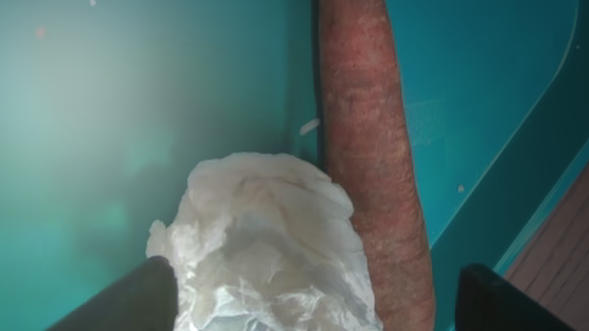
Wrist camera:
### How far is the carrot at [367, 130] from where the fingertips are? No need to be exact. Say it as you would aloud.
four centimetres

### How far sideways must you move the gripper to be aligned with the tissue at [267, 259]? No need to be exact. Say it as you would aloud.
left: one centimetre

